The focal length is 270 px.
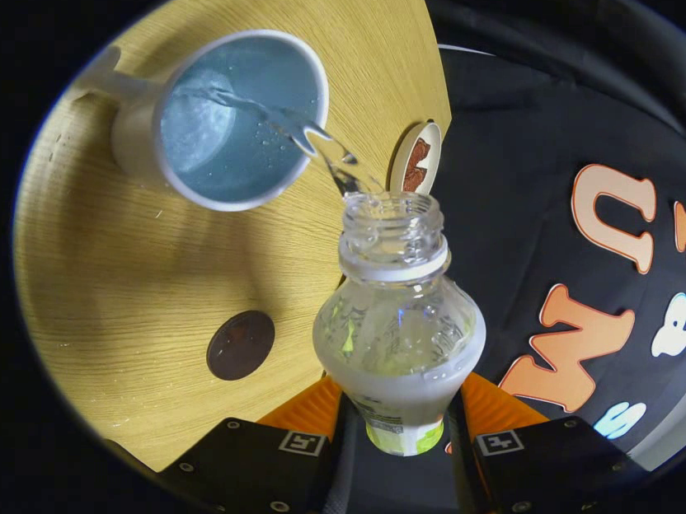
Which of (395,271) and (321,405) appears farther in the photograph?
(321,405)

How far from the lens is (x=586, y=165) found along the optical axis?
0.472 metres

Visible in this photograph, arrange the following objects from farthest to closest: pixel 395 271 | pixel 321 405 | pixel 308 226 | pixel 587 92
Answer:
pixel 587 92 → pixel 308 226 → pixel 321 405 → pixel 395 271

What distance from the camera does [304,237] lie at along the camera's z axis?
34.7cm

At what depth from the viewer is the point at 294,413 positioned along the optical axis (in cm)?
9.5

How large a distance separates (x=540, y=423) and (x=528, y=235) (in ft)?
2.055

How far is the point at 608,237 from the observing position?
0.431 meters

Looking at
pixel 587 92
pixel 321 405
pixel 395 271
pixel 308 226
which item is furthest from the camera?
pixel 587 92

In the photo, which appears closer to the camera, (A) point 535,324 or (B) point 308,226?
(B) point 308,226

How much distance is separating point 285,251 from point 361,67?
281 millimetres

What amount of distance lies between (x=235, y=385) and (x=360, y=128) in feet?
1.425

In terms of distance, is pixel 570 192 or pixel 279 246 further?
pixel 570 192

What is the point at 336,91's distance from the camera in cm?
25.2

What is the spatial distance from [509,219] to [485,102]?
464 mm

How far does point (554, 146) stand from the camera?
0.521m

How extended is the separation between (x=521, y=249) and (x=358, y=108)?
51.7 centimetres

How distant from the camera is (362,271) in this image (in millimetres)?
79

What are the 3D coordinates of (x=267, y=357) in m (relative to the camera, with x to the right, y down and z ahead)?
(-0.119, 0.167, 0.368)

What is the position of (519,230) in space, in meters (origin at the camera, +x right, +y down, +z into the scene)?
(0.422, -0.076, 0.550)

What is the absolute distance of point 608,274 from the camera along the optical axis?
0.422 meters

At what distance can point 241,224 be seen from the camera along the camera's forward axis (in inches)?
10.00

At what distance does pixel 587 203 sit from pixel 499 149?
30.1 centimetres

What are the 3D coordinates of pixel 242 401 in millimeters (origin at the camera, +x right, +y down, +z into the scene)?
(-169, 247, 338)
